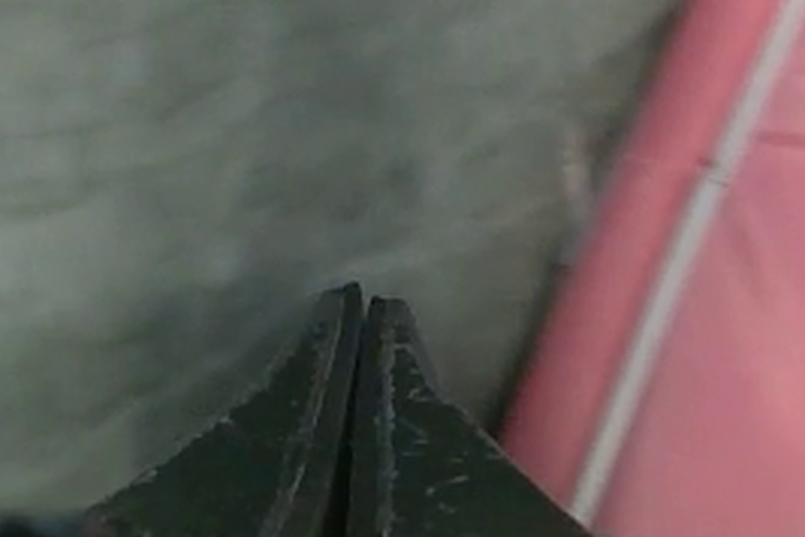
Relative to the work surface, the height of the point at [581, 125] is 0 cm.
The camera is 14 cm above the work surface.
